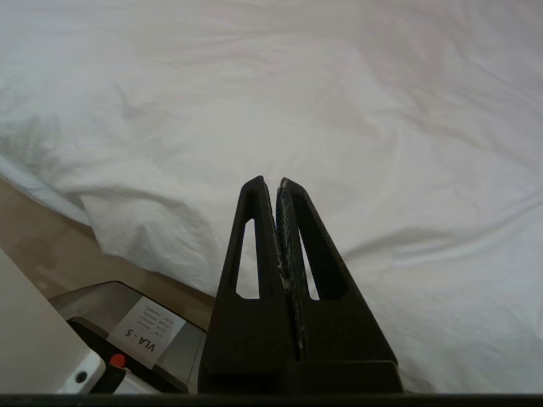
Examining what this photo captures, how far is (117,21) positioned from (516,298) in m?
0.696

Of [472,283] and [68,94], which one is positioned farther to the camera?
[68,94]

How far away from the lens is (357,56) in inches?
21.27

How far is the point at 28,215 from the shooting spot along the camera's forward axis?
3.608 feet

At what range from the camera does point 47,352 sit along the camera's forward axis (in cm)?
29.9

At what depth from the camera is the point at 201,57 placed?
0.549 meters

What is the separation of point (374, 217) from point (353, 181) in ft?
0.153

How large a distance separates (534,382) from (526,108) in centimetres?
32.8

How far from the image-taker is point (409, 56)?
589 millimetres

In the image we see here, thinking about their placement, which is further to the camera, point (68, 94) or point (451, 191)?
point (68, 94)

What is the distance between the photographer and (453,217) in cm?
37.9

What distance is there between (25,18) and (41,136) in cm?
25.8

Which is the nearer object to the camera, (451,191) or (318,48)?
(451,191)

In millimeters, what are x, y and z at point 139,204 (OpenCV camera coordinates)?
(-175, 1, 471)

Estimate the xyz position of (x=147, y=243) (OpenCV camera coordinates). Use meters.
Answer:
(-0.170, 0.056, 0.487)

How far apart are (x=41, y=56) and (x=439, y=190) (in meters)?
0.615

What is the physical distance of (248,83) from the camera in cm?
50.1

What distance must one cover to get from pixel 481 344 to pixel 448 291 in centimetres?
5.4

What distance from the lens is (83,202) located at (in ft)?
1.713

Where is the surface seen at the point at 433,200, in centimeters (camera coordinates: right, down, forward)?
(16.8, -0.2, 39.0)

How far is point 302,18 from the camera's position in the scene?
67.8 centimetres
